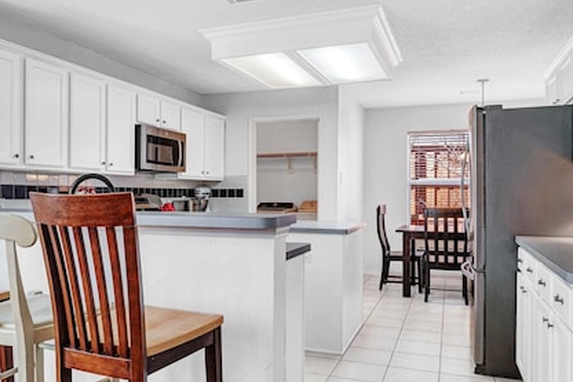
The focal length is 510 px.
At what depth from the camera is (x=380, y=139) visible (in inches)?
286

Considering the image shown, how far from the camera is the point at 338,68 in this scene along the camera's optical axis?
13.0ft

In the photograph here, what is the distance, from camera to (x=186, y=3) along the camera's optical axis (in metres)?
3.21

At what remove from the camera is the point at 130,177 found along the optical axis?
4.81m

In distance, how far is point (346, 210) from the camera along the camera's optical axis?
19.7 ft

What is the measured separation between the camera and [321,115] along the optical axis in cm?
571

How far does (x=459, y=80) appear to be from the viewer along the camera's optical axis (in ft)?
18.1

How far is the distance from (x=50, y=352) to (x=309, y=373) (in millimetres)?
1631

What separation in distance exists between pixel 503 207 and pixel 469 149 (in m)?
0.48

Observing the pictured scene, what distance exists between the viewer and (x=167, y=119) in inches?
191

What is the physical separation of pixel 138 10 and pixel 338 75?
1.65 meters

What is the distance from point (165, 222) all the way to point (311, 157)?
5784 millimetres

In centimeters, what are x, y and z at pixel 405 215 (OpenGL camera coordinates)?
(163, -34, -716)

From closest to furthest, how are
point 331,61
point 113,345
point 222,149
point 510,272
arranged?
point 113,345, point 510,272, point 331,61, point 222,149

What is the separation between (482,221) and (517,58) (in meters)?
2.14

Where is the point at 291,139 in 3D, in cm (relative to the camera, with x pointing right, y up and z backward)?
(6, 77, -775)

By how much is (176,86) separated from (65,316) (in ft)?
14.8

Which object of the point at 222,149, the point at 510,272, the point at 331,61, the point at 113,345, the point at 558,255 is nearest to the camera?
the point at 113,345

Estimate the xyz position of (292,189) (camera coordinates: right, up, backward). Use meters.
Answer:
(0.08, 0.02, -7.77)

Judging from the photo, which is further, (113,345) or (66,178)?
(66,178)

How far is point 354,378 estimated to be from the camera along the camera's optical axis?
316 cm

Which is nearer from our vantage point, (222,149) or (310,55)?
(310,55)

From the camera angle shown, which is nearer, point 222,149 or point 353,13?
point 353,13
